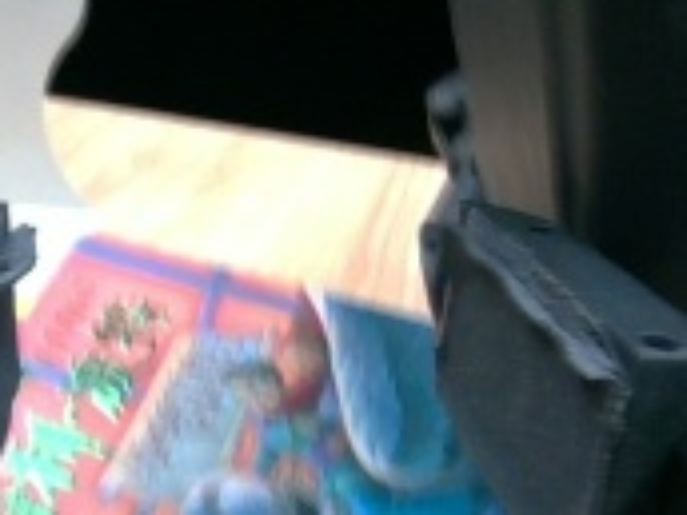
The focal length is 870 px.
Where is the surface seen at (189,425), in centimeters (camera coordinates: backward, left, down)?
(-25.7, 4.7, 5.1)

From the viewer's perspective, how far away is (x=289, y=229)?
0.499 m

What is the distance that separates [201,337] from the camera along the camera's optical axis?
0.289 meters

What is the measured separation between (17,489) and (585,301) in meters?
0.188

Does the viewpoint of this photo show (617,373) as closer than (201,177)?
Yes

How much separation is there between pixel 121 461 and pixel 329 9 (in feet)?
2.996

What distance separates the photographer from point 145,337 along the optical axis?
11.22 inches

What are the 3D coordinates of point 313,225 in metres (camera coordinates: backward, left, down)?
(-0.505, 0.019, -0.018)

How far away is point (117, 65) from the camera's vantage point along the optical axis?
1.219m

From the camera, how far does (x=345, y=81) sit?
1118 millimetres

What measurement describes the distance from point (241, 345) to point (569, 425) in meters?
0.208

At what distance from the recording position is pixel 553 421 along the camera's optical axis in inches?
3.63

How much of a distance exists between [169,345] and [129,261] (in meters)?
0.047

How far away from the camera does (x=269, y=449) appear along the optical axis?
0.836 ft

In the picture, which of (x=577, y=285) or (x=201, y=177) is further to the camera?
(x=201, y=177)

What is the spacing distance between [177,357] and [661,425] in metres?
0.214

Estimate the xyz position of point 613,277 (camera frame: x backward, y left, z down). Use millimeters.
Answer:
(-98, -28, 2)

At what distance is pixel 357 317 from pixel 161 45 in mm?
954

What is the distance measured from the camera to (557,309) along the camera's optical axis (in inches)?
3.74

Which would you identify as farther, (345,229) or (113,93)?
(113,93)

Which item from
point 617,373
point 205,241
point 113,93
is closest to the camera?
point 617,373

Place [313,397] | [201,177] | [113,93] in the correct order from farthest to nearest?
[113,93] > [201,177] > [313,397]

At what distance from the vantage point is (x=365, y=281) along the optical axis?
462 millimetres
